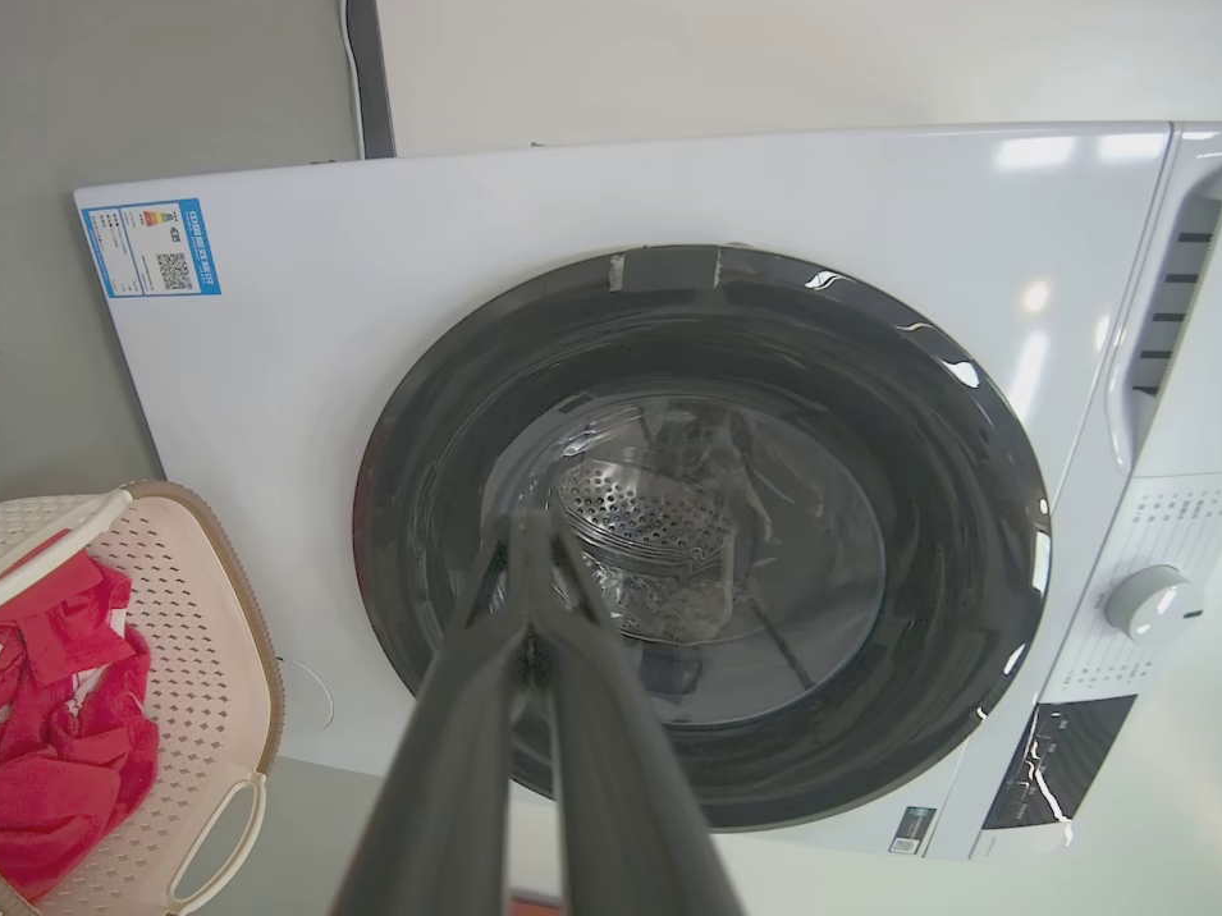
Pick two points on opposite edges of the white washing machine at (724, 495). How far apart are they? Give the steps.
Actual span ≈ 52.6 cm
Edges: (715, 140), (734, 829)
Apparent span = √((734 − 715)² + (829 − 140)²) = 689 px
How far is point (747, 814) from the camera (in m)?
0.52
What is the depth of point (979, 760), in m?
0.50
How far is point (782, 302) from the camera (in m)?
0.39
